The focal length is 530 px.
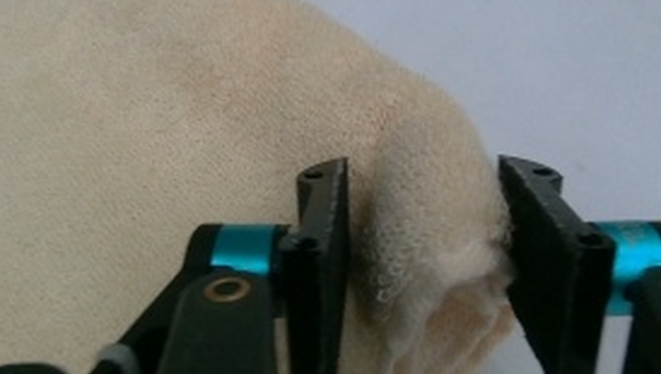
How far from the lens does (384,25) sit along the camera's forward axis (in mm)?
164

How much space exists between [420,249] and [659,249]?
0.036 m

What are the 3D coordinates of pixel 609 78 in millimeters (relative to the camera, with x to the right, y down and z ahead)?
(82, -32, 148)

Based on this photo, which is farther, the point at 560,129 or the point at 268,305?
the point at 560,129

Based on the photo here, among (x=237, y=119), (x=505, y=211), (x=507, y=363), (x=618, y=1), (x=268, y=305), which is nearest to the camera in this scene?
(x=268, y=305)

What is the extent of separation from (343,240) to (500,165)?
1.39 inches

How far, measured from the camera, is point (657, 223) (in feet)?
0.253

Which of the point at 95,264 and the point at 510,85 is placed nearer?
the point at 95,264

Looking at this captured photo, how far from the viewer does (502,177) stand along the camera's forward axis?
3.85 inches

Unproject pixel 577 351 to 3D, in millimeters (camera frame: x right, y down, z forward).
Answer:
(35, 23, 72)

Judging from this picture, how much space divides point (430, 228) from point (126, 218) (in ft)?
0.240

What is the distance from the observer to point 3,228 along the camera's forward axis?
0.456 feet

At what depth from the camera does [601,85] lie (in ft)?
0.482

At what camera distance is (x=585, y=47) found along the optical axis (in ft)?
0.502

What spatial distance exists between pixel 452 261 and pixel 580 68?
3.82 inches

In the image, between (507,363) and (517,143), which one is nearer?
(507,363)

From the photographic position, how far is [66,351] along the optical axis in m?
0.105

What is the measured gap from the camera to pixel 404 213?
0.299 ft

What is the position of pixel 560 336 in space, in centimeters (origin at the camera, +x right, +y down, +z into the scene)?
(3.3, 2.1, 7.2)

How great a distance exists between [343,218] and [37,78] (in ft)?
0.363

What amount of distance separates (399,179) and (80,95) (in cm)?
9.5

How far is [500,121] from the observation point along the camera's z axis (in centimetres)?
14.5

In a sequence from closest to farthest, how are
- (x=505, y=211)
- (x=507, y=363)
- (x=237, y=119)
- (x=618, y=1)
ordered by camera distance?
(x=505, y=211), (x=507, y=363), (x=237, y=119), (x=618, y=1)
